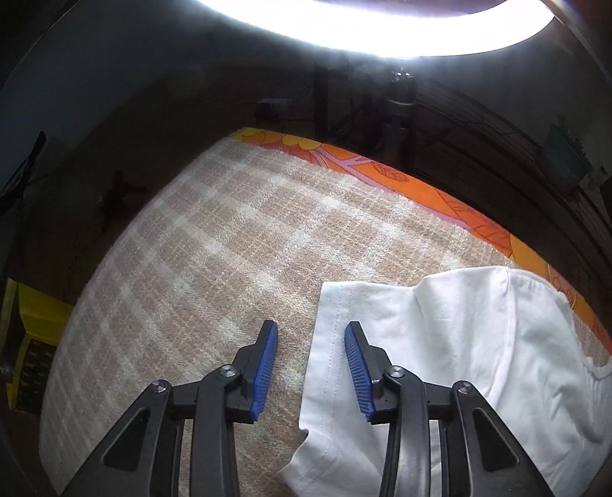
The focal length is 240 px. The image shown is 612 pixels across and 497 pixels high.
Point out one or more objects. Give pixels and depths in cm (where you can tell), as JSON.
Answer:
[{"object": "orange flowered cloth", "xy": [420, 187], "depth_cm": 15.2}, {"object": "garment", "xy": [459, 344], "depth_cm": 10.1}, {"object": "yellow box", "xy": [34, 337]}, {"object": "blanket", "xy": [229, 249], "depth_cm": 13.4}]

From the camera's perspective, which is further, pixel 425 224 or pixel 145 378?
pixel 425 224

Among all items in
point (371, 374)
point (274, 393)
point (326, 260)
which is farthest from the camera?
point (326, 260)

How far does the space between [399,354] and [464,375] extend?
0.04 metres

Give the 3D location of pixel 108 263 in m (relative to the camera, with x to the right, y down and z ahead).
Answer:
(-0.162, -0.001, 0.140)

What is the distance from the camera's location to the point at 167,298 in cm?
12.3

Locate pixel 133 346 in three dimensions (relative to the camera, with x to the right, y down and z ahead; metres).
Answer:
(-0.109, 0.051, 0.111)

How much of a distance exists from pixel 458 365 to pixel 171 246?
18.8 cm

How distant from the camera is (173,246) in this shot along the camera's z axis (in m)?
0.14

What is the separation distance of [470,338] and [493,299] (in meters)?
0.03

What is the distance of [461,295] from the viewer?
0.366ft

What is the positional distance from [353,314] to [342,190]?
80 millimetres

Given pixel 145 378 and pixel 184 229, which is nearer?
pixel 145 378

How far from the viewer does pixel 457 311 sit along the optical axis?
0.354 ft

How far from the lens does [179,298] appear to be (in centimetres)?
12.3

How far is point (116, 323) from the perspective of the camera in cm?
11.8

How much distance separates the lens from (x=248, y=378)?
2.93 inches

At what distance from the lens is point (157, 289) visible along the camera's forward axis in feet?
0.41
